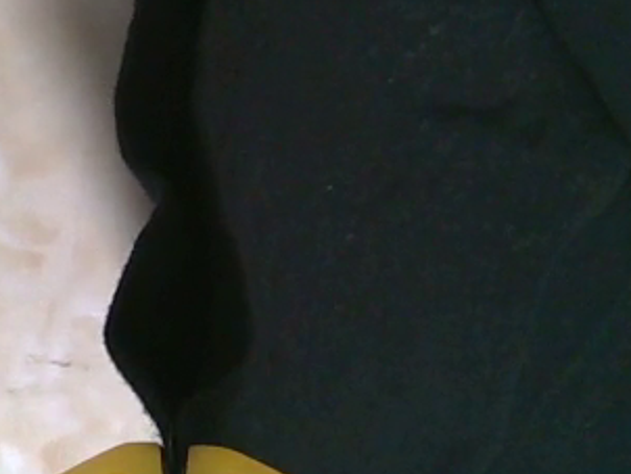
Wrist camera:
(1) Does the camera see the surface at 42,239 from a shorter distance than the surface at 301,49? Return a boolean.
Solution: true
(2) distance from camera to the surface at 155,90?
Solution: about 21.2 cm
(3) Is the surface at 260,72 located more distant from the camera compared to the surface at 500,228? Return a boolean.
Solution: false
(4) Distance, the surface at 42,239 to the surface at 301,49?
Solution: about 9.2 cm
(5) what is distance of the surface at 554,289 to the camera
Solution: about 34.0 cm
